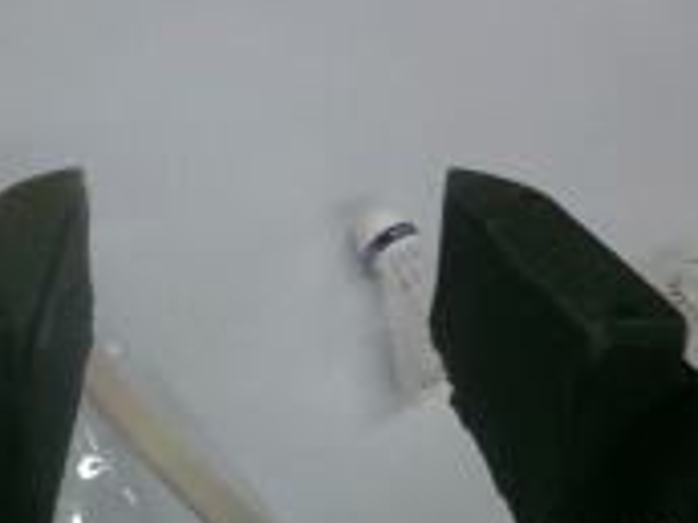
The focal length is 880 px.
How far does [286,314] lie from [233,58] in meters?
0.124

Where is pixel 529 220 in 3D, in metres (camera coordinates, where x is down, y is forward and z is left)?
(-0.004, 0.094, -0.018)

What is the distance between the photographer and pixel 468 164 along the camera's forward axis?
440mm

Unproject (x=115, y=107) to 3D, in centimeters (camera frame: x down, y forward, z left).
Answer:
(-6.7, 36.9, 10.1)

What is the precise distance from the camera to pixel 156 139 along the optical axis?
0.373 m

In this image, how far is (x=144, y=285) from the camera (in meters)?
0.349

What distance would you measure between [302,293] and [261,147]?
69 millimetres

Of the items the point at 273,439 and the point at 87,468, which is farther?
the point at 273,439

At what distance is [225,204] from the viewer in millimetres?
377

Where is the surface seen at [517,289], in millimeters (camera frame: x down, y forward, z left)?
(2, 86, -15)

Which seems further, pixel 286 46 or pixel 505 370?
pixel 286 46

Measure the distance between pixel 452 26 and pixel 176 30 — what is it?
0.498 feet

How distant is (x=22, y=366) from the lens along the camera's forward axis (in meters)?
0.071

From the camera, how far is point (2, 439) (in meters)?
0.071

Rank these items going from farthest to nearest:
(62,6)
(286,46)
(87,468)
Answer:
1. (286,46)
2. (62,6)
3. (87,468)

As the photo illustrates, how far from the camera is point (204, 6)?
407 mm

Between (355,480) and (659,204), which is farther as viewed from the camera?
(659,204)

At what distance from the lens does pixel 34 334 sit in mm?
73

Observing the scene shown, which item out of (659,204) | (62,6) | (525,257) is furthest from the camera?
(659,204)

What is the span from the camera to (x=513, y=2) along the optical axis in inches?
19.42

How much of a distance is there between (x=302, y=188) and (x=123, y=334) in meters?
0.107

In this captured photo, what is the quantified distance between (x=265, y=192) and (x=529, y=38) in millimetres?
188
